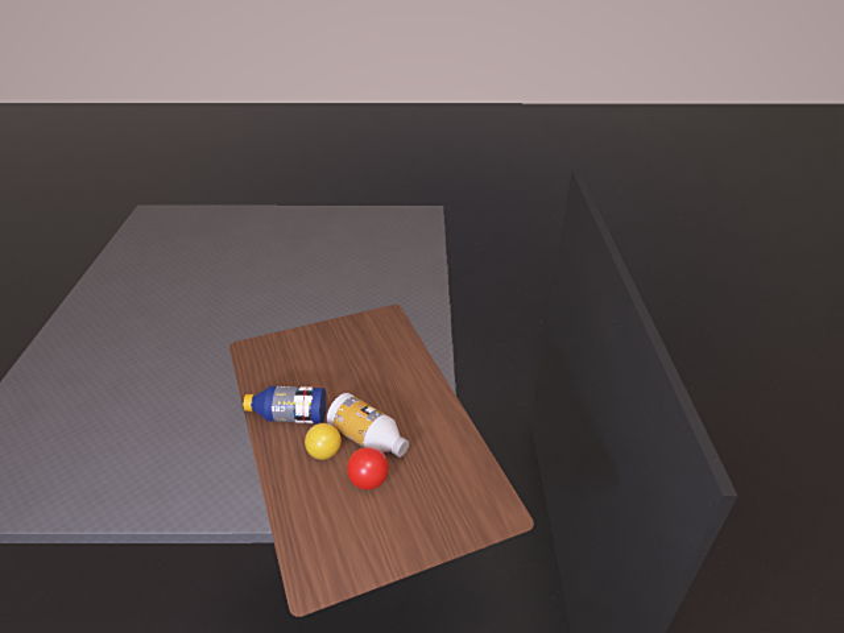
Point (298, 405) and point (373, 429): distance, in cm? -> 14.8
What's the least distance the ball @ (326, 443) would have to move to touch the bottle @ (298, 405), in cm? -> 2.1
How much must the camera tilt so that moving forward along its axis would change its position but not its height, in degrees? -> 38
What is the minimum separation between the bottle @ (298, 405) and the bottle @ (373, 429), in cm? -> 1.5
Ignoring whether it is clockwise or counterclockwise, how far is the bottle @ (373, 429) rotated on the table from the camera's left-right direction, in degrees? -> 37
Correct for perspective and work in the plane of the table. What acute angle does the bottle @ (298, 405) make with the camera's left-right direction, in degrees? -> 3
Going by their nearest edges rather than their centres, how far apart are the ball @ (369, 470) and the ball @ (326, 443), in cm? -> 3.6
